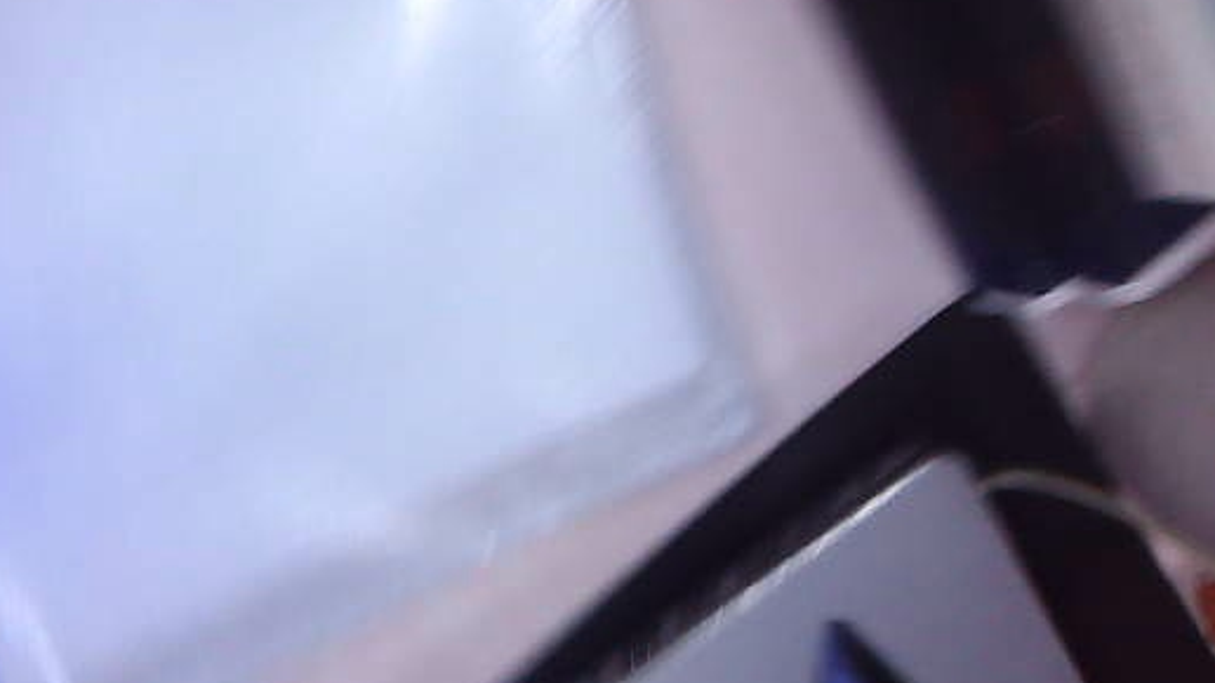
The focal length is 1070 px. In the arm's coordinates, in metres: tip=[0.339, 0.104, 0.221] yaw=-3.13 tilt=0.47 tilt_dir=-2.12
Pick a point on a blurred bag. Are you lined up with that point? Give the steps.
Blurred bag: at (220, 203)
Spot straight below the gripper: (297, 254)
Gap right in the picture ≈ -0.019 m
Gap up in the picture ≈ 0.013 m
Picture right, in the arm's axes = (cos(yaw), sin(yaw)) = (cos(-3.13), sin(-3.13)) = (-1.000, -0.012)
Picture up, in the arm's axes = (-sin(yaw), cos(yaw)) = (0.012, -1.000)
Move = gap right × picture right + gap up × picture up = -0.019 × (-1.000, -0.012) + 0.013 × (0.012, -1.000) = (0.019, -0.013) m
Target = tip + move = (0.339, 0.104) + (0.019, -0.013) = (0.358, 0.091) m
Distance to move = √(0.019² + (-0.013)²) = 0.023 m
Lined up (within 0.02 m)? 0.023 ≥ 0.02, so no
